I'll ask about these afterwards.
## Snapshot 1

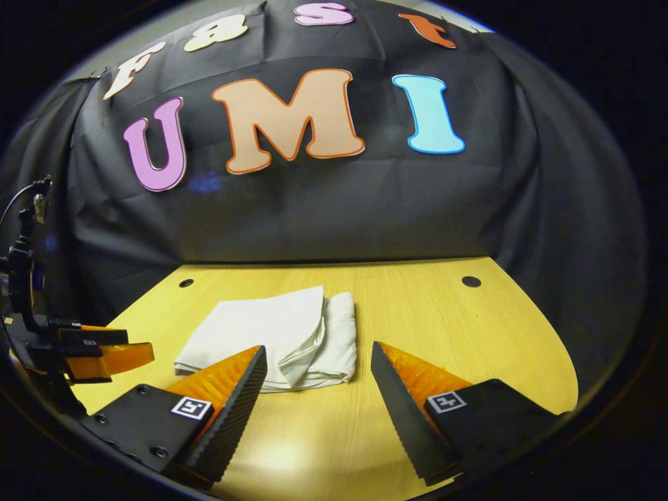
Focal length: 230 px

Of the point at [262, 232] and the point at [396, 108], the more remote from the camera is the point at [262, 232].
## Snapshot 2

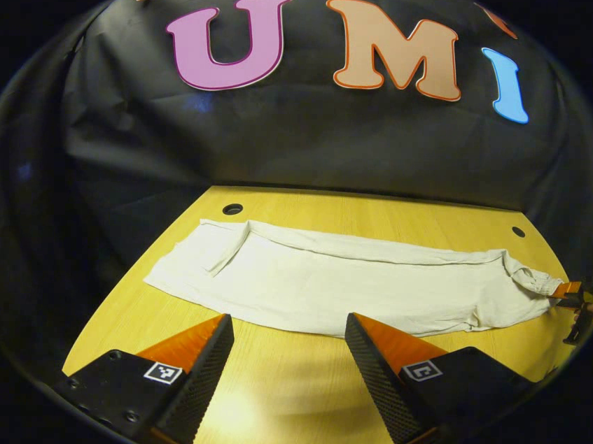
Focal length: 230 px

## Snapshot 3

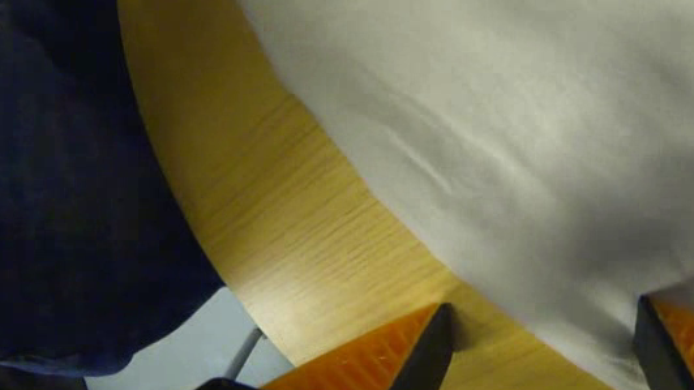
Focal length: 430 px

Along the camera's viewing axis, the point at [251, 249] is 179mm out.
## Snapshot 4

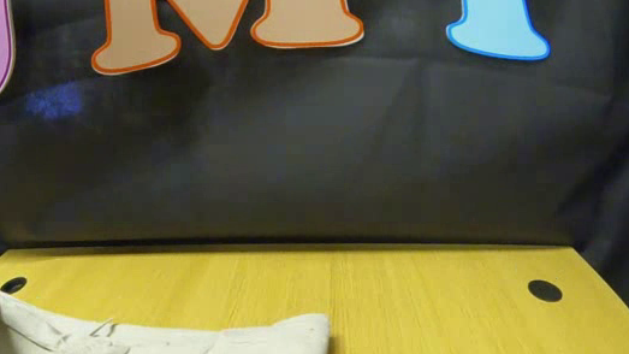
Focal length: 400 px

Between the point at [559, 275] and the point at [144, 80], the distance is 717mm.
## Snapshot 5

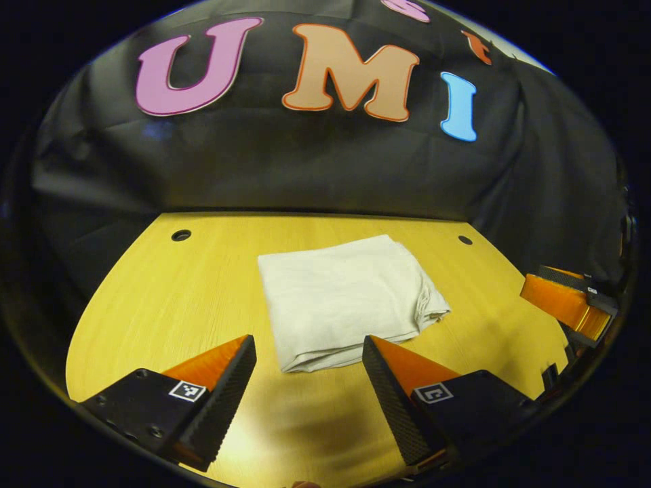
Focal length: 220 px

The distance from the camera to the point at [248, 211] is 555mm.
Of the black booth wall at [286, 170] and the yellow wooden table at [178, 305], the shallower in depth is the yellow wooden table.
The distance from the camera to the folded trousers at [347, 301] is 299mm.
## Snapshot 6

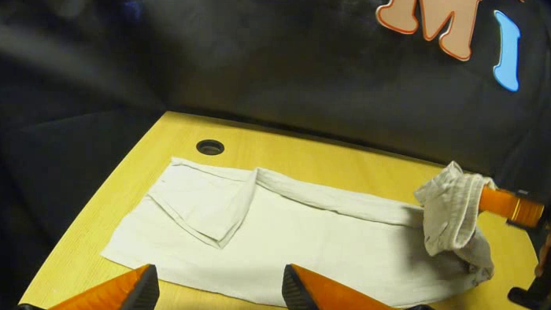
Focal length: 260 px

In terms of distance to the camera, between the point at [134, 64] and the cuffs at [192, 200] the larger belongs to the point at [134, 64].
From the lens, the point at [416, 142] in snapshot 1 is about 502mm away.
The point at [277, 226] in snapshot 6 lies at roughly 327mm from the camera.
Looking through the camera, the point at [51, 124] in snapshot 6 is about 384mm away.
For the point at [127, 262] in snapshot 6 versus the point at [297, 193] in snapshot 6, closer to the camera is the point at [127, 262] in snapshot 6.
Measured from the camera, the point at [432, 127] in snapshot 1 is 476mm away.
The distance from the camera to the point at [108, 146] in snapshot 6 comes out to 515mm.
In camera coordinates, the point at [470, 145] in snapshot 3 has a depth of 123mm.
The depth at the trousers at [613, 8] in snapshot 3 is 94mm.
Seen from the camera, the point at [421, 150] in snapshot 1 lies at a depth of 509mm.
